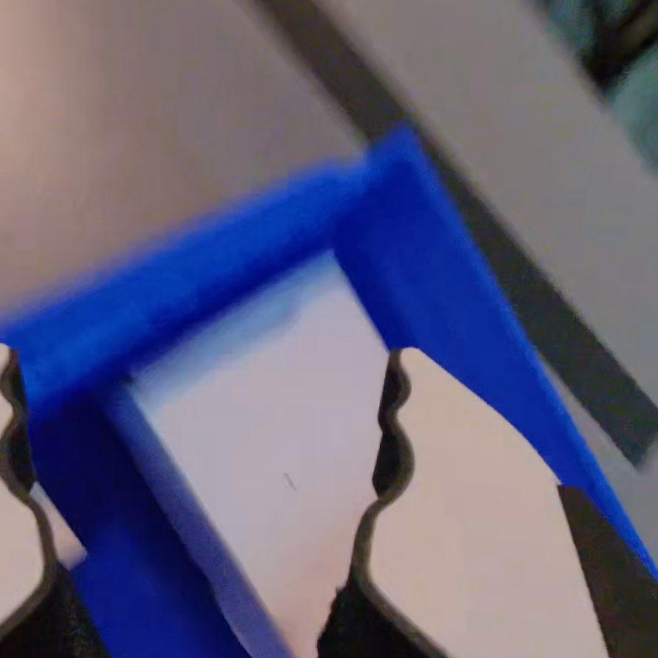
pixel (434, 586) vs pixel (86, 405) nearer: pixel (434, 586)
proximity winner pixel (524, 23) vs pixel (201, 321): pixel (201, 321)
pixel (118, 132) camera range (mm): 282
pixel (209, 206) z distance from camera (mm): 298
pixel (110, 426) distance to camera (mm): 239
